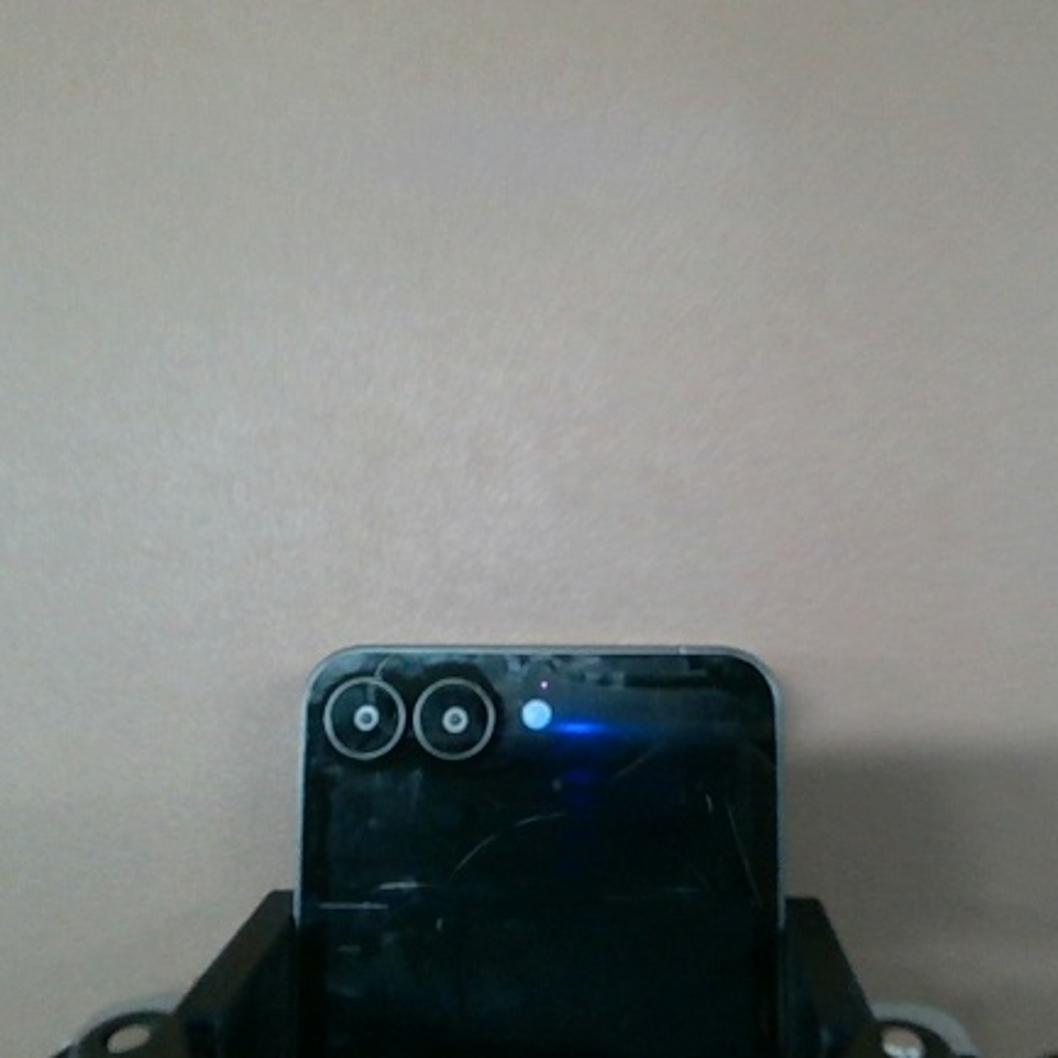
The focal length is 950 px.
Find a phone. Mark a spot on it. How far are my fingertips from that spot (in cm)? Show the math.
Where the fingertips would meet: pixel (552, 934), depth ≈ 16.4 cm
Phone: pixel (541, 873), depth ≈ 14.2 cm
Forward = object depth − fingertip depth = 14.2 − 16.4 = -2.2 cm
Right of the fingertips ≈ 0.0 cm
Down from the fingertips ≈ -1.7 cm
Total distance = √(forward² + right² + down²) = √((-2.2)² + 0.0² + (-1.7)²) = 2.8 cm
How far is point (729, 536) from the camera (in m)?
0.168
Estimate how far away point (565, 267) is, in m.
0.172
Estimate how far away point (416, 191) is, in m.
0.173
